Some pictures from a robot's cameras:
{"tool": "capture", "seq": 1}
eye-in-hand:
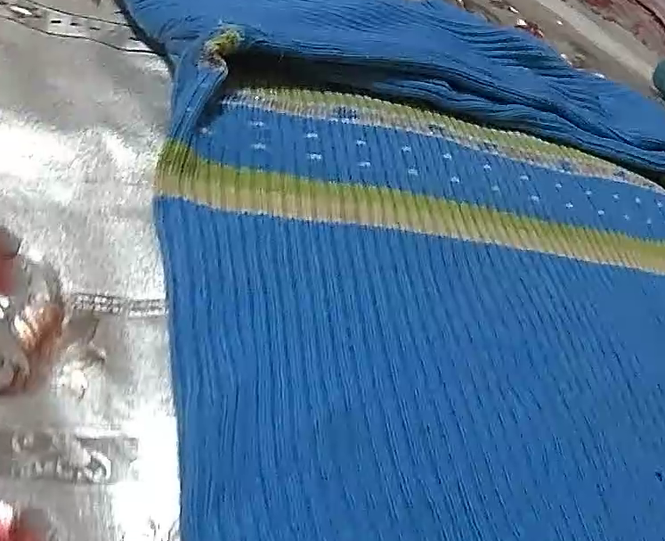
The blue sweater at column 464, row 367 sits 215mm from the camera.
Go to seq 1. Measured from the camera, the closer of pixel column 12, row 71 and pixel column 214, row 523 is pixel column 214, row 523.
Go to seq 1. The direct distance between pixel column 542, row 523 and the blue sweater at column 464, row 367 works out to 57mm.
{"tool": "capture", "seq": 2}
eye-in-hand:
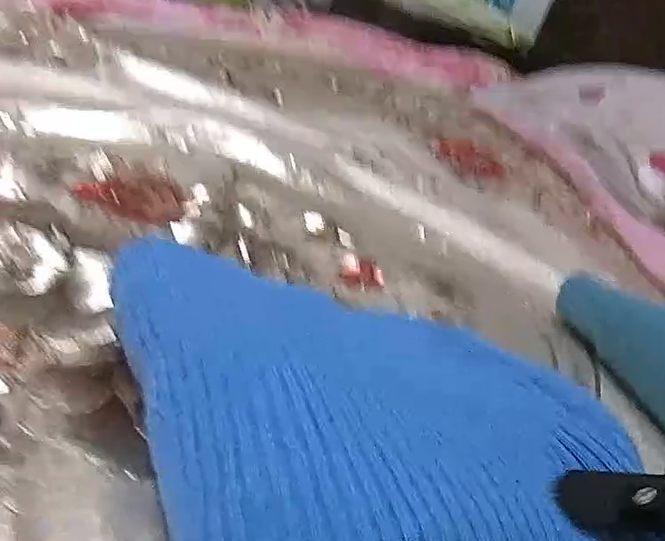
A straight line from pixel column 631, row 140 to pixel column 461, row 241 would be 378mm long.
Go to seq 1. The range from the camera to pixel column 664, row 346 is 273mm.
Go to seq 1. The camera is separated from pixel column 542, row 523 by 183mm.
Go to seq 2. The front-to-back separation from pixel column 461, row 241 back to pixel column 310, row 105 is 158mm.
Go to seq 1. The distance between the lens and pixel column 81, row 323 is 184mm.
